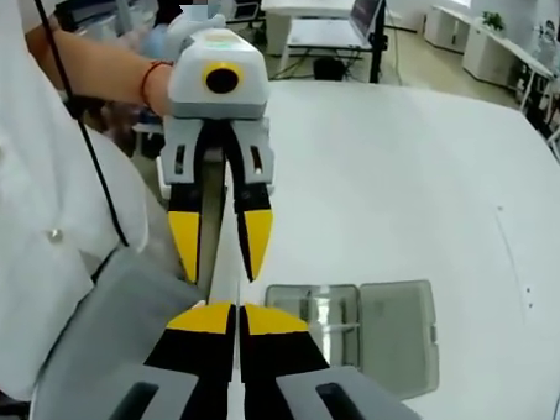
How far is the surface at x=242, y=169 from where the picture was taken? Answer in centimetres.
19.2 centimeters.
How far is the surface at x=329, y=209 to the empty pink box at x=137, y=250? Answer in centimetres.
Empty pink box not visible.
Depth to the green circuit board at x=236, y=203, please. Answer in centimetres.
Not in frame.
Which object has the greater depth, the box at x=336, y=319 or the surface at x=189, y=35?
The box at x=336, y=319.
